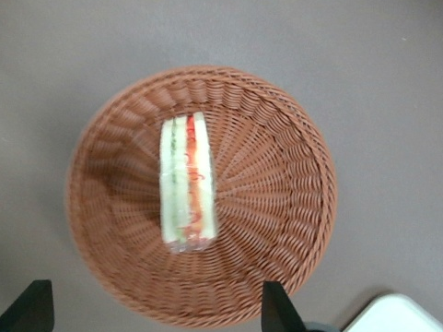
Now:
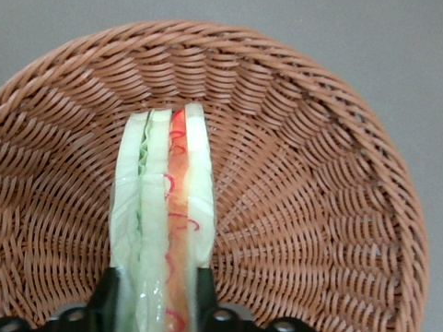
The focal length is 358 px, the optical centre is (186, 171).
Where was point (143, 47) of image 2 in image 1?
[172, 83]
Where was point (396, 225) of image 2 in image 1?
[317, 164]
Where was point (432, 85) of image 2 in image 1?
[345, 78]
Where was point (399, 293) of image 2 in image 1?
[322, 201]
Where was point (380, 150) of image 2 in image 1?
[306, 125]
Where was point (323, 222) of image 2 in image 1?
[284, 167]
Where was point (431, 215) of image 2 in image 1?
[350, 157]
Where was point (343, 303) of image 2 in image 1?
[298, 212]
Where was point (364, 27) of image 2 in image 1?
[300, 46]
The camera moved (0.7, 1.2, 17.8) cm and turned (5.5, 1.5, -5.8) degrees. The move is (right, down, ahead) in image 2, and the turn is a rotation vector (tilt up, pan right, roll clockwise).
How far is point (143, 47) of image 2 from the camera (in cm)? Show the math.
In image 1: (172, 83)
Lens distortion: small
Without the rotation = (172, 83) rotated by (-5.5, -1.5, 5.8) degrees = (170, 117)
Disparity in y = 117 - 47 = 70 px
Pixels from centre = 117 - 171 = -54 px
Depth = (focal length × move down - pixels from centre × move ahead) / disparity = (358 × 1.2 - (-54) × 17.8) / 70 = (429.6 - (-961.2)) / 70 = 1390.8 / 70 = 19.9 cm
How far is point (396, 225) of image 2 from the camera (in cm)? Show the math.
In image 1: (317, 164)
Lens distortion: small
Without the rotation = (317, 164) rotated by (-5.5, -1.5, 5.8) degrees = (305, 211)
Disparity in x = 305 - 396 = -91 px
Pixels from centre = 305 - 186 = 119 px
Depth = (focal length × move right - pixels from centre × move ahead) / disparity = (358 × 0.7 - 119 × 17.8) / (-91) = (250.6 - 2118.2) / (-91) = -1867.6 / (-91) = 20.5 cm
